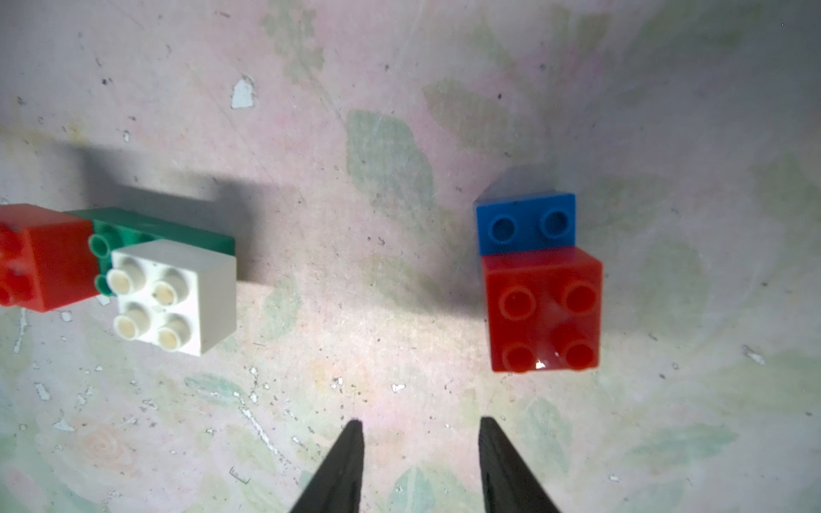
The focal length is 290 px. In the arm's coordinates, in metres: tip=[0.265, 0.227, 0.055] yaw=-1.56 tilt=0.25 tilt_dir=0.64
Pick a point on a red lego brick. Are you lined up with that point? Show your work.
Red lego brick: at (543, 287)
Spot straight below the gripper: (427, 352)
Gap right in the image ~ 0.036 m
Gap up in the image ~ 0.046 m
Image right, in the arm's axes = (cos(yaw), sin(yaw)) = (cos(-1.56), sin(-1.56)) = (0.011, -1.000)
Image up, in the arm's axes = (-sin(yaw), cos(yaw)) = (1.000, 0.011)
Move = gap right * image right + gap up * image up = 0.036 * (0.011, -1.000) + 0.046 * (1.000, 0.011) = (0.046, -0.035) m
New position = tip + move = (0.265, 0.227) + (0.046, -0.035) = (0.311, 0.192) m
Length of the move = sqrt(0.046**2 + (-0.035)**2) = 0.058 m
Lined up (within 0.02 m)? 0.058 >= 0.02, so no
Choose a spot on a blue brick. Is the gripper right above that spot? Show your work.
Blue brick: at (520, 223)
Spot straight below the gripper: (427, 352)
Gap right in the image ~ 0.032 m
Gap up in the image ~ 0.061 m
Image right, in the arm's axes = (cos(yaw), sin(yaw)) = (cos(-1.56), sin(-1.56)) = (0.011, -1.000)
Image up, in the arm's axes = (-sin(yaw), cos(yaw)) = (1.000, 0.011)
Move = gap right * image right + gap up * image up = 0.032 * (0.011, -1.000) + 0.061 * (1.000, 0.011) = (0.061, -0.031) m
New position = tip + move = (0.265, 0.227) + (0.061, -0.031) = (0.326, 0.196) m
Length of the move = sqrt(0.061**2 + (-0.031)**2) = 0.068 m
Lined up (within 0.02 m)? 0.068 >= 0.02, so no
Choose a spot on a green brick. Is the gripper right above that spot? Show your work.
Green brick: at (124, 228)
Spot straight below the gripper: (427, 352)
Gap right in the image ~ -0.121 m
Gap up in the image ~ 0.054 m
Image right, in the arm's axes = (cos(yaw), sin(yaw)) = (cos(-1.56), sin(-1.56)) = (0.011, -1.000)
Image up, in the arm's axes = (-sin(yaw), cos(yaw)) = (1.000, 0.011)
Move = gap right * image right + gap up * image up = -0.121 * (0.011, -1.000) + 0.054 * (1.000, 0.011) = (0.053, 0.122) m
New position = tip + move = (0.265, 0.227) + (0.053, 0.122) = (0.318, 0.349) m
Length of the move = sqrt(0.053**2 + 0.122**2) = 0.133 m
Lined up (within 0.02 m)? 0.133 >= 0.02, so no
